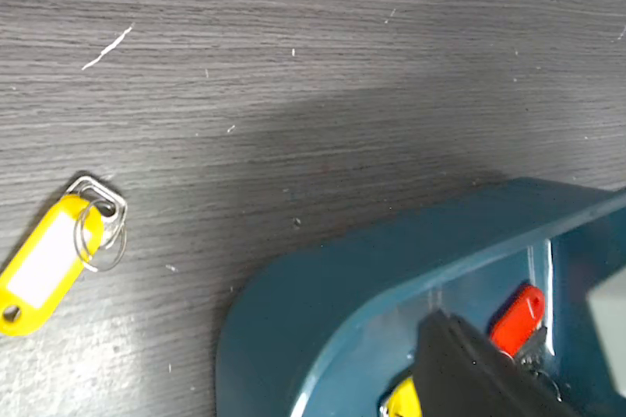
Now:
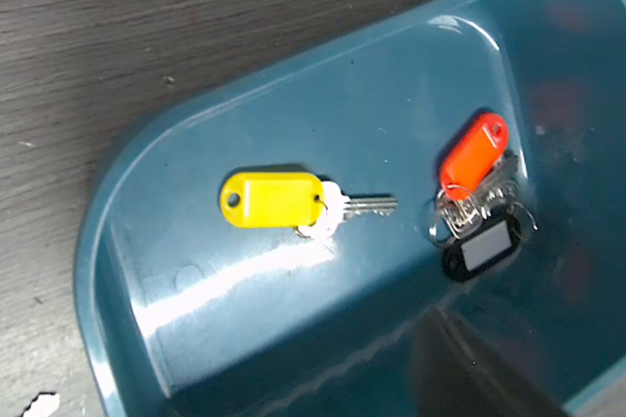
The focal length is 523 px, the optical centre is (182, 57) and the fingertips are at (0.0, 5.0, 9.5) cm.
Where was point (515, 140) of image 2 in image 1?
[548, 313]
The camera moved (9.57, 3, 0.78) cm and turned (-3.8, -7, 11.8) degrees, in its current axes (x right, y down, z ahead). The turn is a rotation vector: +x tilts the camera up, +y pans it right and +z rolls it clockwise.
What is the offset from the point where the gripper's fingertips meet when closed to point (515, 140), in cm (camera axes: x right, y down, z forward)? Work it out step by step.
Same point in image 1: (548, 313)
Lens distortion: small
With the camera's turn undone = (548, 313) rotated by (3.8, 7, -11.8) degrees = (687, 204)
Parallax in x = 687 - 515 = 172 px
Pixels from centre = 687 - 182 = 505 px
Depth = (focal length · move right - pixels from centre · move ahead) / parallax = (523 · 9.57 - 505 · 0.78) / 172 = (5005.11 - 393.9) / 172 = 4611.21 / 172 = 26.8 cm
Right of the camera ≈ 17.0 cm
Down from the camera ≈ 4.0 cm
From the fingertips = (right, down, depth) - fingertips = (17.0, 4.0, 26.8) - (0.0, 5.0, 9.5) = (17.0, -1.0, 17.3) cm
Between the fingers? no
